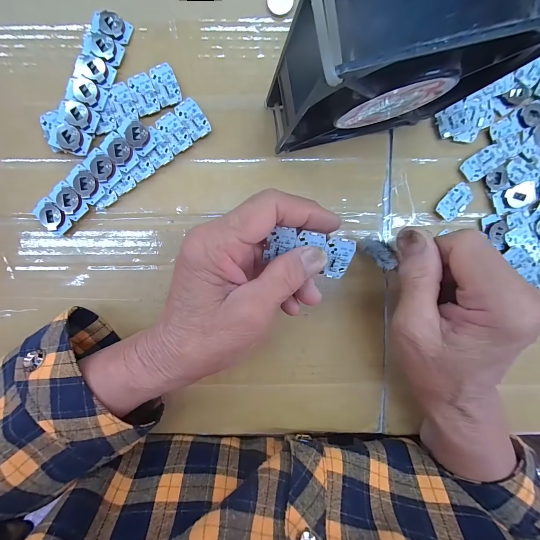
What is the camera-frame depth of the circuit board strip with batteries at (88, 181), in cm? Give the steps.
Edge pixels: (45, 229), (132, 146)
Actual span across the line of sight ≈ 9.2 cm
Span in pixels = √((132 − 45)² + (229 − 146)²) = 120 px
Focal length ≈ 280 px
Depth = focal length × actual span ÷ span in pixels = 280 × 9.2 ÷ 120 = 21.5 cm
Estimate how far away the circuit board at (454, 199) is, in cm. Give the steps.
Edge pixels: (469, 186), (440, 218)
Actual span across the line of sight ≈ 3.4 cm
Span in pixels = √((469 − 440)² + (218 − 186)²) = 43 px
Depth = focal length × actual span ÷ span in pixels = 280 × 3.4 ÷ 43 = 22.1 cm
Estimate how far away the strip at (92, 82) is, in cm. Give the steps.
Edge pixels: (114, 12), (54, 151)
Actual span across the line of sight ≈ 11.3 cm
Span in pixels = √((114 − 54)² + (151 − 12)²) = 151 px
Depth = focal length × actual span ÷ span in pixels = 280 × 11.3 ÷ 151 = 21.0 cm
